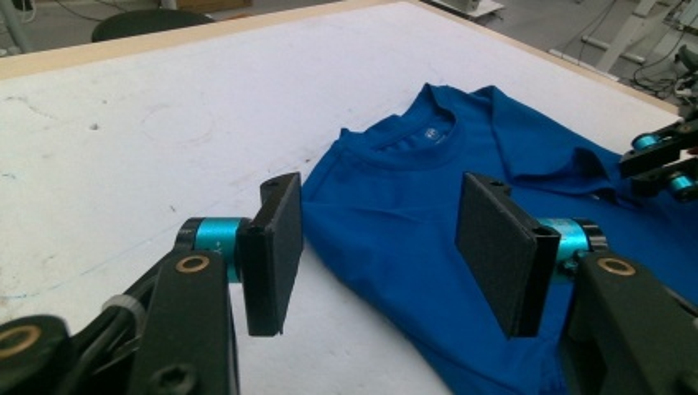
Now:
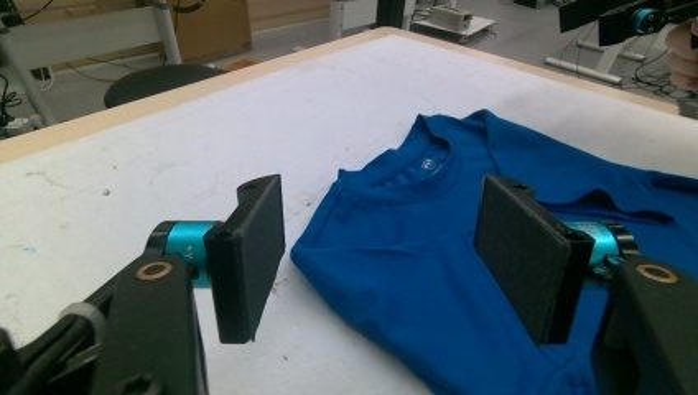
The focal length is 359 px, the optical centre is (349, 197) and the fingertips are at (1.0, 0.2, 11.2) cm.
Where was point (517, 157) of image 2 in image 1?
[520, 136]
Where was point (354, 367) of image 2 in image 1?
[344, 323]
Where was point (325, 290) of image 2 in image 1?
[320, 245]
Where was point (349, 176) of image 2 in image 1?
[351, 137]
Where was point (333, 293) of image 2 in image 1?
[328, 249]
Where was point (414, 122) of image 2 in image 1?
[420, 91]
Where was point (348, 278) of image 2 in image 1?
[344, 236]
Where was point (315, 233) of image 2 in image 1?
[313, 188]
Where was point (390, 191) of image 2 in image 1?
[392, 156]
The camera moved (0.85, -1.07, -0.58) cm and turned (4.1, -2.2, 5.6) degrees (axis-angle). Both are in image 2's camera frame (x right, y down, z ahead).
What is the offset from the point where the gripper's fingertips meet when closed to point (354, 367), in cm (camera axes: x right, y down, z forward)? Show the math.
Match in image 1: (344, 323)
Lens distortion: small
With the camera's turn undone = (344, 323) rotated by (-4.1, 2.2, -5.6) degrees = (372, 352)
Disparity in x = 372 - 354 = 18 px
Pixels from centre = 372 - 349 = 23 px
Depth = (focal length · move right - pixels from centre · move ahead) / disparity = (359 · 0.85 - 23 · (-0.58)) / 18 = (305.15 - (-13.34)) / 18 = 318.49 / 18 = 17.7 cm
Right of the camera = (x - centre x) · depth / focal length = (354 - 349) · 17.7 / 359 = 0.2 cm
Down from the camera = (y - centre y) · depth / focal length = (367 - 197) · 17.7 / 359 = 8.4 cm
From the fingertips = (right, down, depth) - fingertips = (0.2, 8.4, 17.7) - (1.0, 0.2, 11.2) = (-0.8, 8.2, 6.5) cm
Would the fingertips close on that exact spot? no
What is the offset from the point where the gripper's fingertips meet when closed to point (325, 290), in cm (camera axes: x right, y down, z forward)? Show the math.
Match in image 1: (320, 245)
Lens distortion: small
With the camera's turn undone = (320, 245) rotated by (-4.1, 2.2, -5.6) degrees = (340, 273)
Disparity in y = 273 - 290 = -17 px
Pixels from centre = 273 - 197 = 76 px
Depth = (focal length · move down - pixels from centre · move ahead) / disparity = (359 · (-1.07) - 76 · (-0.58)) / (-17) = (-384.13 - (-44.08)) / (-17) = -340.05 / (-17) = 20.0 cm
Right of the camera = (x - centre x) · depth / focal length = (325 - 349) · 20.0 / 359 = -1.3 cm
Down from the camera = (y - centre y) · depth / focal length = (290 - 197) · 20.0 / 359 = 5.2 cm
From the fingertips = (right, down, depth) - fingertips = (-1.3, 5.2, 20.0) - (1.0, 0.2, 11.2) = (-2.3, 5.0, 8.8) cm
Would the fingertips close on that exact spot? no
